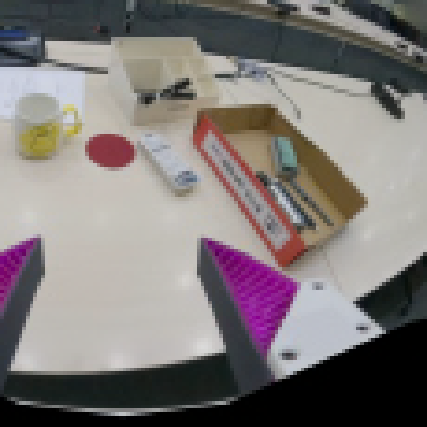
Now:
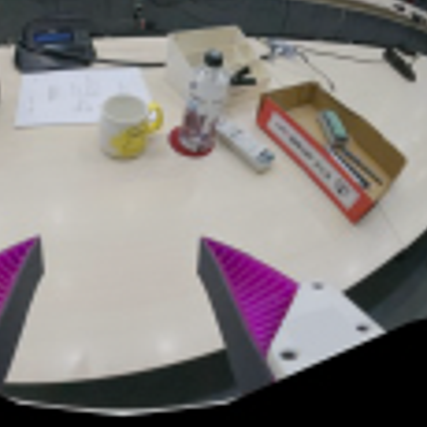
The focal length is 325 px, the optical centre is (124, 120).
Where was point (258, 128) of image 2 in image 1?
[193, 146]
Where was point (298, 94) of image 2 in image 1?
[250, 116]
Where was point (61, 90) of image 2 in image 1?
[0, 85]
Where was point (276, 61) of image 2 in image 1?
[240, 81]
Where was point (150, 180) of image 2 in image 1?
[53, 183]
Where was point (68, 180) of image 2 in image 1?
out of view
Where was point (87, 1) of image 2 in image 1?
[77, 7]
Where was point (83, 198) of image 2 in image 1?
out of view
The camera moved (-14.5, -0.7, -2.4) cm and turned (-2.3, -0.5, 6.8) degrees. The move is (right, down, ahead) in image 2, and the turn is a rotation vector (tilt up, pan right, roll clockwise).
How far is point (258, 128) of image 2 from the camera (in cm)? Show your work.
In image 1: (193, 146)
Lens distortion: too large to triangulate
Estimated depth ≈ 67.4 cm
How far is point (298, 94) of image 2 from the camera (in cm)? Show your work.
In image 1: (250, 116)
Lens distortion: too large to triangulate
Estimated depth ≈ 71.8 cm
